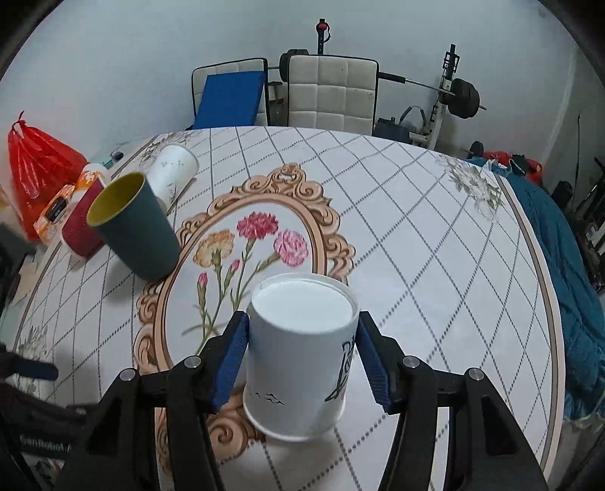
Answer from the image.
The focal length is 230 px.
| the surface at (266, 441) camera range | 139 millimetres. |
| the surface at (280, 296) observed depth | 111 millimetres. |
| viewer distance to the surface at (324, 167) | 335 millimetres. |
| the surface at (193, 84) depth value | 823 millimetres. |
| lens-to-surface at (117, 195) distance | 179 millimetres. |
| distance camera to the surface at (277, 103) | 1581 millimetres. |
